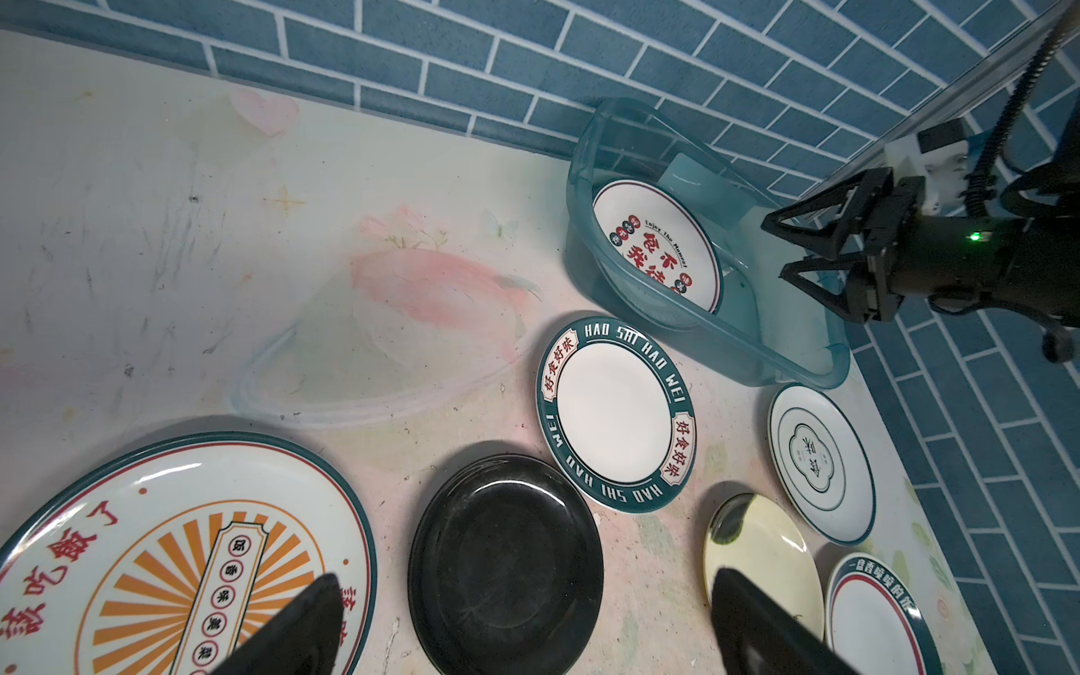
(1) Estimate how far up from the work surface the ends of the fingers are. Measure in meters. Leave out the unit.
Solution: 0.206
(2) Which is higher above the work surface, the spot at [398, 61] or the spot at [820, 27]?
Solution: spot at [820, 27]
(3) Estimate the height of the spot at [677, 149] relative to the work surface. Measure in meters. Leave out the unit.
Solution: 0.070
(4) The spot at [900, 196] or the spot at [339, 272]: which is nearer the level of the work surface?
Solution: spot at [339, 272]
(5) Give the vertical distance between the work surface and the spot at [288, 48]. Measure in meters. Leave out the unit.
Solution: 0.024
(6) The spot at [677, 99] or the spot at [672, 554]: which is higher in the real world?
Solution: spot at [677, 99]
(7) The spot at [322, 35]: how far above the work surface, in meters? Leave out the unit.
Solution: 0.043
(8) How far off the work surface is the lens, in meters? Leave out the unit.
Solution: 0.304
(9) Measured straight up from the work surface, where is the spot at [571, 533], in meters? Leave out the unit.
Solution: 0.016
